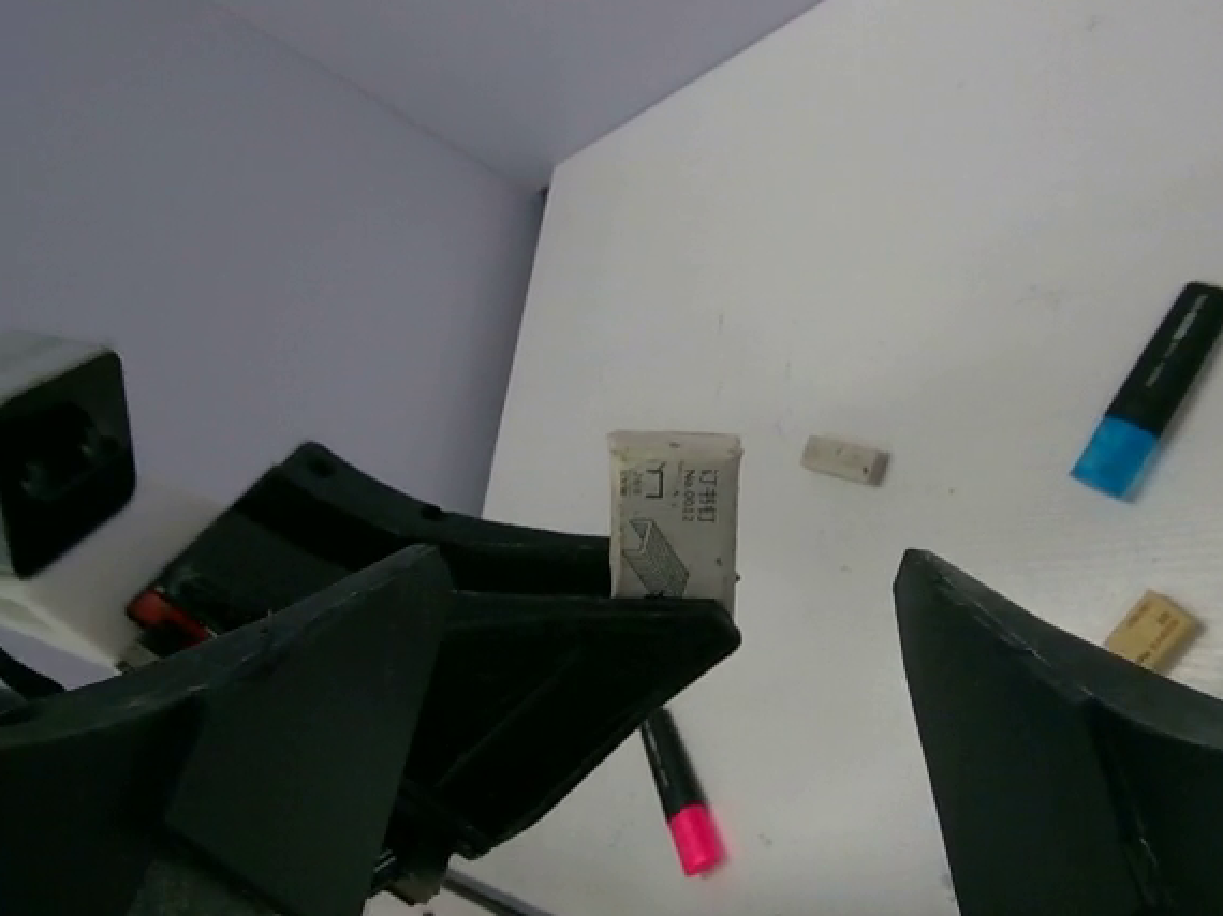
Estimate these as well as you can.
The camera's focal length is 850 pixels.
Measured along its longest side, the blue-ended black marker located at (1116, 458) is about 103 millimetres.
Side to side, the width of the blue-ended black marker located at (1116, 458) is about 25 millimetres.
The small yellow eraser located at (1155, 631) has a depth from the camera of 352 millimetres.
